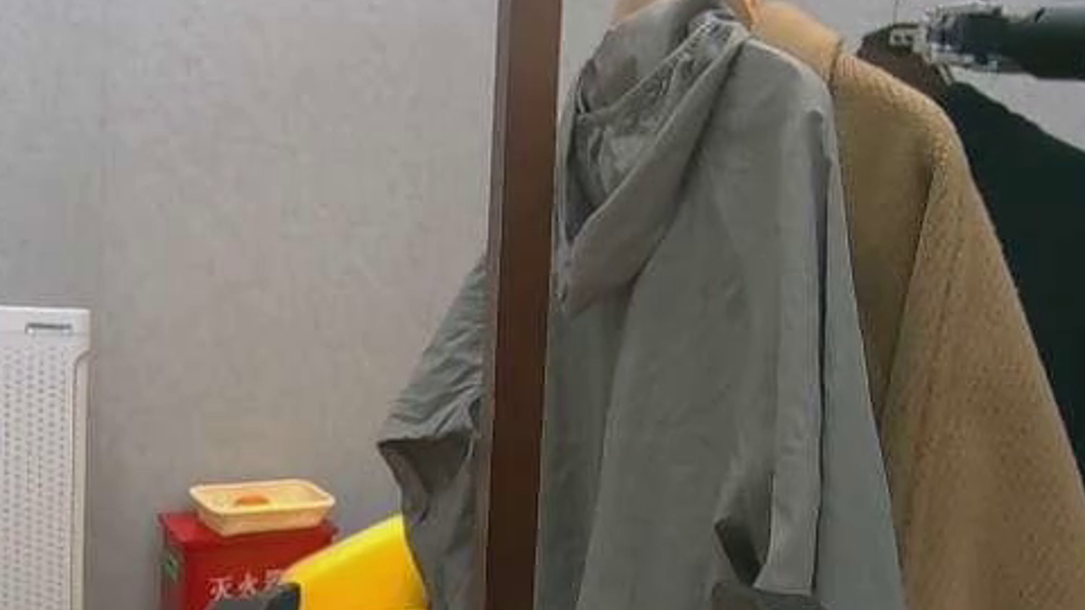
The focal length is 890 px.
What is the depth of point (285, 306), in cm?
209.0
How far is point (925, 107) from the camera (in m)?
0.468
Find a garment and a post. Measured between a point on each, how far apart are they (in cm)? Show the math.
Garment: at (1004, 570), depth ≈ 42.1 cm
Post: at (521, 412), depth ≈ 56.7 cm
Difference in the image plane ≈ 23.3 cm
Depth difference = 56.7 - 42.1 = 14.6 cm
Straight-line distance = sqrt(difference in the image plane^2 + depth difference^2) = sqrt(23.3^2 + 14.6^2) = 27.5 cm
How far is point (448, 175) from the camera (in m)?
2.265
